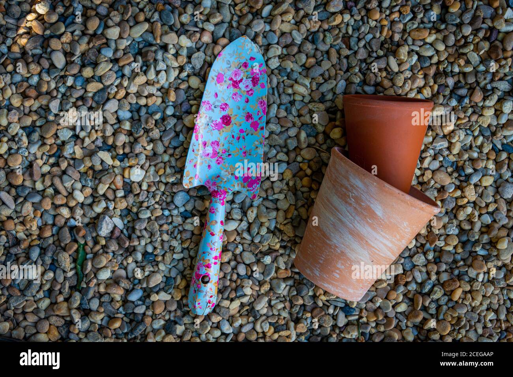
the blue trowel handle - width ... 0.025 m.
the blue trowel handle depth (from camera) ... 0.579 m.
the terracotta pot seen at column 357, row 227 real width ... 0.117 m.
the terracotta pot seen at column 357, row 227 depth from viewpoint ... 0.532 m.
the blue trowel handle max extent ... 0.122 m.
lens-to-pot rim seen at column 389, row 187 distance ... 0.508 m.
